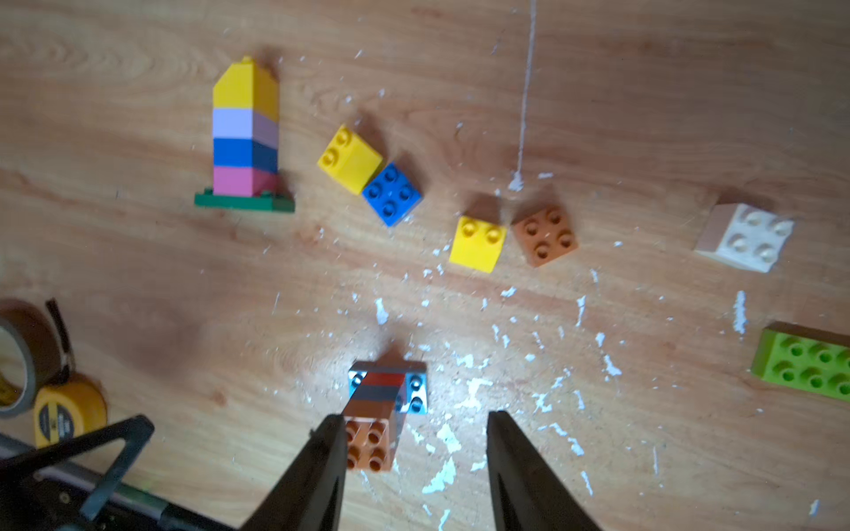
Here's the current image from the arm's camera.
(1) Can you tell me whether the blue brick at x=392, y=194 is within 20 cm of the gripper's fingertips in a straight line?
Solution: yes
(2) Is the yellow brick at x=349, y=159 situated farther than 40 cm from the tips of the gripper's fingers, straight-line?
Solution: no
